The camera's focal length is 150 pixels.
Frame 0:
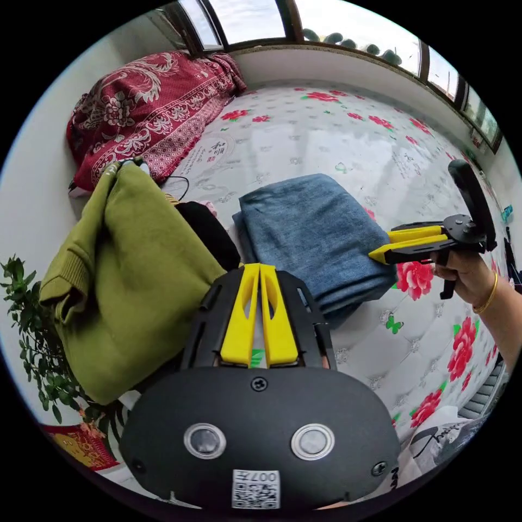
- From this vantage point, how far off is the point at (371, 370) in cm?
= 21.8
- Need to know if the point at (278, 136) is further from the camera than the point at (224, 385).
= yes
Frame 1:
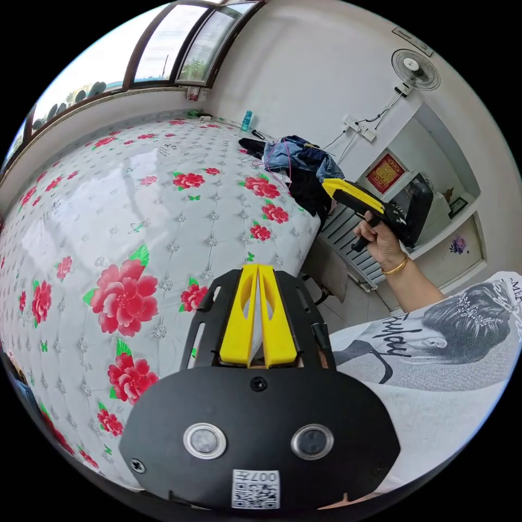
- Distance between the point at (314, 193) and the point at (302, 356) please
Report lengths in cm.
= 93.4
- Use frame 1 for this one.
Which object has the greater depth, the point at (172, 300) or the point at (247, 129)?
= point at (247, 129)
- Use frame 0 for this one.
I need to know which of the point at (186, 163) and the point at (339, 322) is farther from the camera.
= point at (186, 163)
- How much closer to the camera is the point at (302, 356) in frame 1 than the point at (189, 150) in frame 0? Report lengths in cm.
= 43.6
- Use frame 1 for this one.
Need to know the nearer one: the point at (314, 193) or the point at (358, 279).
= point at (314, 193)
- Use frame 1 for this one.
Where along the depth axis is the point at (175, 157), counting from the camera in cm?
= 62.8
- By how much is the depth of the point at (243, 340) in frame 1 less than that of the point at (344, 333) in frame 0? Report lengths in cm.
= 18.4
